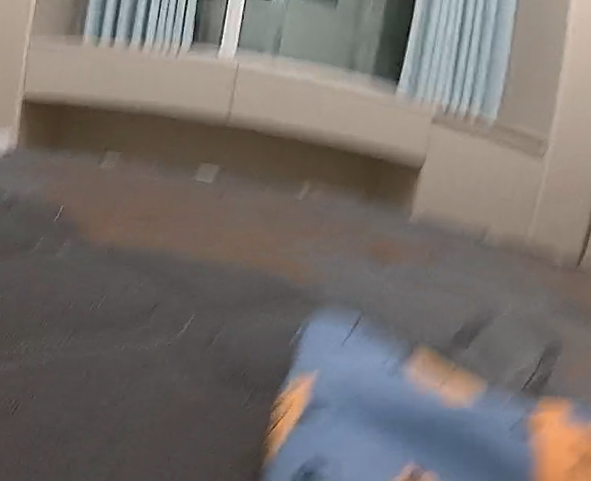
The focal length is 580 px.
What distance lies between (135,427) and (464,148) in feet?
6.166

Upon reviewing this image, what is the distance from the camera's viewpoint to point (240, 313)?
433 mm

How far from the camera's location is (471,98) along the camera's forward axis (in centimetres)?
235.7

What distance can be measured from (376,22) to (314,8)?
0.948 ft

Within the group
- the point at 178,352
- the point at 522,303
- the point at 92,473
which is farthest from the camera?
the point at 522,303

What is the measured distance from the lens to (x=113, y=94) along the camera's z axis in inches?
69.81

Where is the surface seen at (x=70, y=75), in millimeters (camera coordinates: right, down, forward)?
(-689, -559, 1739)

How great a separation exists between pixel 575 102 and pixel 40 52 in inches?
72.38

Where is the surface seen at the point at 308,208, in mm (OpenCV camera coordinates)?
(25, -59, 1075)

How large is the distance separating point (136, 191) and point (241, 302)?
48.7 centimetres

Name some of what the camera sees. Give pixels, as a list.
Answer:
- pants [460, 449]

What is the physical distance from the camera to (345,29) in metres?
2.580

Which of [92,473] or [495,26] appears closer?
[92,473]

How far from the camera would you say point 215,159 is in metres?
2.067

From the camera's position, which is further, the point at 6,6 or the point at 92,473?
the point at 6,6

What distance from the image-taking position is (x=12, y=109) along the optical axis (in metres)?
1.706

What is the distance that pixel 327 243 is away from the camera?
2.576 feet

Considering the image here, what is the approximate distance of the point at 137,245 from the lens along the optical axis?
56.9 centimetres
